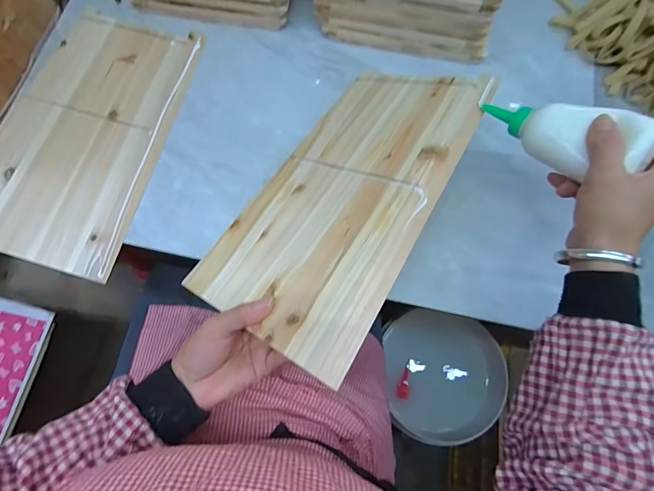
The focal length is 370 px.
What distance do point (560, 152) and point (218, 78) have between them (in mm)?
445

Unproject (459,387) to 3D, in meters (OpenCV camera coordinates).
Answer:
(0.261, 0.280, 0.734)

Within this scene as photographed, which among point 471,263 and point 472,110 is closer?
point 472,110

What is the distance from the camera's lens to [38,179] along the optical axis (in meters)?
0.47

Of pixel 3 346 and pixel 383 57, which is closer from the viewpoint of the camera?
pixel 383 57

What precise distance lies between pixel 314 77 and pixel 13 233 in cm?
43.6

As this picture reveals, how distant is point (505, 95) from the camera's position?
0.52 m

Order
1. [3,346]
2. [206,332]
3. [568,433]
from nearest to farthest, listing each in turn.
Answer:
[568,433] < [206,332] < [3,346]

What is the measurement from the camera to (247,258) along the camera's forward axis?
0.41 meters

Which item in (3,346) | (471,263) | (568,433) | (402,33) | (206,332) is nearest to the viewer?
(568,433)

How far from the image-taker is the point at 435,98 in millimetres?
425

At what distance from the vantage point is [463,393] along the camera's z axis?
72.5 cm

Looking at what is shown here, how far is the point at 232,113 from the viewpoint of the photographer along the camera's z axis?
1.719 ft

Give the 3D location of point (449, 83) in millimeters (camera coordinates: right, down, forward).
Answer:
(142, -187, 430)

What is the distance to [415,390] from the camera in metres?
0.78

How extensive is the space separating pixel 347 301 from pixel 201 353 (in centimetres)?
14.6

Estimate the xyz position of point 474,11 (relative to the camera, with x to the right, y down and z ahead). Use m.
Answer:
(0.186, -0.295, 0.471)

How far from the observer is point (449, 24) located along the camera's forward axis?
49.2 centimetres

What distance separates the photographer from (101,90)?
507mm

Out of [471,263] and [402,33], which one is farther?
[402,33]

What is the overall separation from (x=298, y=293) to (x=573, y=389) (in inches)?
9.28

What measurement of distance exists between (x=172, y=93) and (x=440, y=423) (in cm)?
73.7

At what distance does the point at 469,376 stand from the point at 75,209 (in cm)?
71.8
